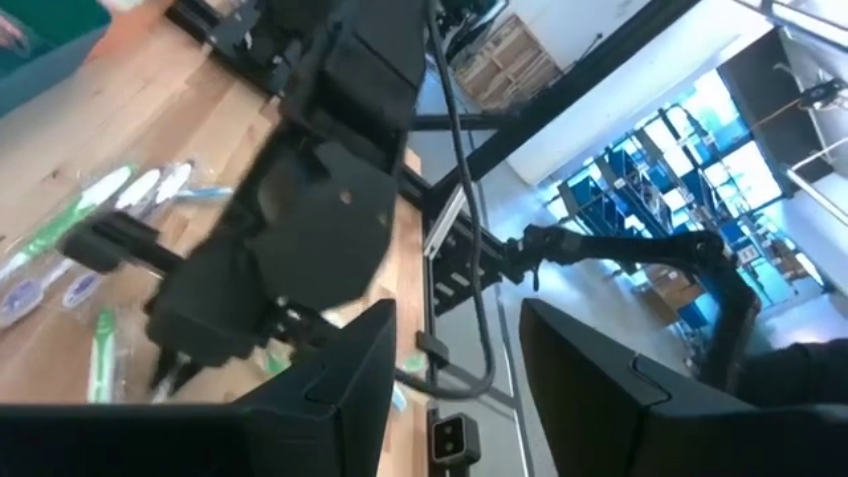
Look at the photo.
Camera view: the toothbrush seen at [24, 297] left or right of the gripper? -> left
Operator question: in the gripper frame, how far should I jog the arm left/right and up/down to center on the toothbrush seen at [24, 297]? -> left 27.6 cm, down 7.4 cm
